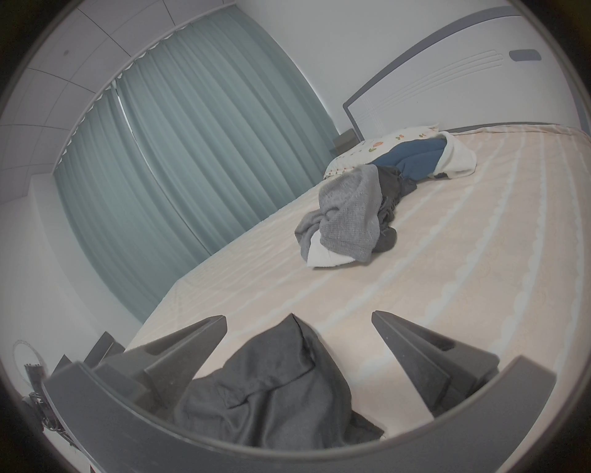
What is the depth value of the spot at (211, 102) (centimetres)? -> 106.6 centimetres, roughly.
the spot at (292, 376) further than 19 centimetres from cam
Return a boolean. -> false
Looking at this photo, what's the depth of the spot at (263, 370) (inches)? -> I'd say 5.9 inches.
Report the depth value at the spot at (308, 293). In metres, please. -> That's 0.251 metres.
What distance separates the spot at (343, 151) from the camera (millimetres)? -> It's about 1357 millimetres away.
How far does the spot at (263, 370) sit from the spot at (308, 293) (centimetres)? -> Somewhere around 13.4 centimetres.
